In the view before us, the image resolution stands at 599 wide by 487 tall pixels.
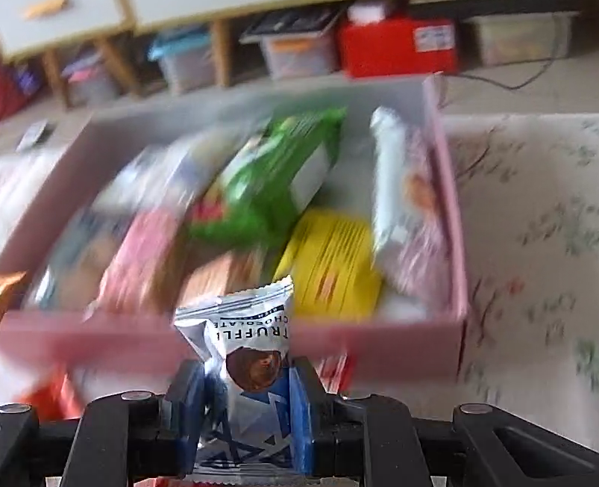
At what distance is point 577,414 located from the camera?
212 millimetres

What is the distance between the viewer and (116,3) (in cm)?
104.9

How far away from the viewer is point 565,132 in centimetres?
34.7

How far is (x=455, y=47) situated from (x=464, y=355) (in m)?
0.91

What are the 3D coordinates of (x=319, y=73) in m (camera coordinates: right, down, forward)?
(0.046, -0.356, 1.136)

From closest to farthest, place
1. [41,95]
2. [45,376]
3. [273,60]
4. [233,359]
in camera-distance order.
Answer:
[233,359], [45,376], [273,60], [41,95]

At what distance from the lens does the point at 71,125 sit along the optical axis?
125.1cm

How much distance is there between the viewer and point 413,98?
1.149 feet

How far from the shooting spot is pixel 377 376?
0.786 ft

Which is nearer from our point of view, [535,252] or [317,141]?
[535,252]

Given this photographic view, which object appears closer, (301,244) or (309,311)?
(309,311)

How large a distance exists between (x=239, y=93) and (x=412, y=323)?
8.82 inches

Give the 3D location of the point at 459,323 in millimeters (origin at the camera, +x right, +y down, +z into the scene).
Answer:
(63, 31, 211)

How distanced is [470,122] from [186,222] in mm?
211

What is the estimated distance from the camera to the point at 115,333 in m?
0.24

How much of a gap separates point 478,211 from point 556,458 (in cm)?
25.4

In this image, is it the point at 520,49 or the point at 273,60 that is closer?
the point at 520,49

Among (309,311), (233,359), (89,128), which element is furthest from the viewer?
(89,128)

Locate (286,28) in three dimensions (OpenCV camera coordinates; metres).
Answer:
(-0.020, -0.429, 1.057)

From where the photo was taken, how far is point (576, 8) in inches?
35.58

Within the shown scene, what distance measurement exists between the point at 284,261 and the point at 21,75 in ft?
4.38

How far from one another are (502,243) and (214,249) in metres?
0.16

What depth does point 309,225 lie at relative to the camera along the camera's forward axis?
29.5cm
